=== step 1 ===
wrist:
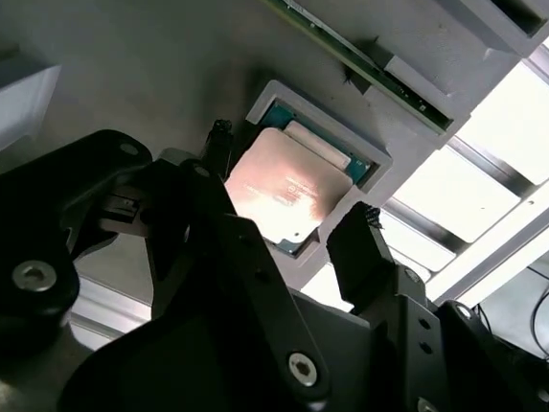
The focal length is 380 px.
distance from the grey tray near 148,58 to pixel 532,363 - 186.2cm.
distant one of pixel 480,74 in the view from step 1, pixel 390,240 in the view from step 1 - Pixel 390,240 in the view from step 1.
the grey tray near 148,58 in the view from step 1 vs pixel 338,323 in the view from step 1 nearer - Pixel 338,323 in the view from step 1.
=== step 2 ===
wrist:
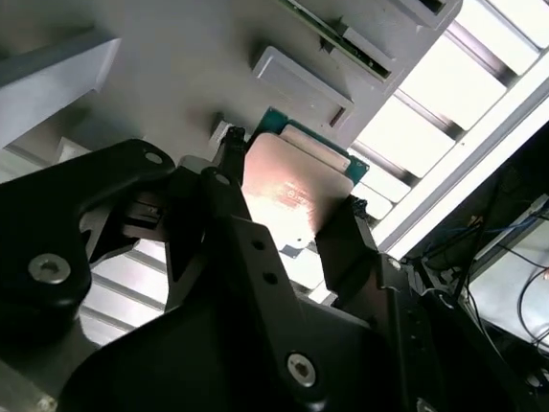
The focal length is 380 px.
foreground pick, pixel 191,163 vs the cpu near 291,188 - Pixel 191,163.
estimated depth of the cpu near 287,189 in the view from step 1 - 15.0cm.
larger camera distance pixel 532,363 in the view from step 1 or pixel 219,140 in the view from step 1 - Pixel 532,363 in the view from step 1.
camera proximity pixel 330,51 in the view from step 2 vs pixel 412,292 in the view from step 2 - Pixel 412,292 in the view from step 2.
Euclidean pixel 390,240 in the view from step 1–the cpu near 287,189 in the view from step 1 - 7.2cm.
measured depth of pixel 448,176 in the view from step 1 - 17.4cm.
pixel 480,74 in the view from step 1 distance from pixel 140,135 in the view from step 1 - 13.2cm.
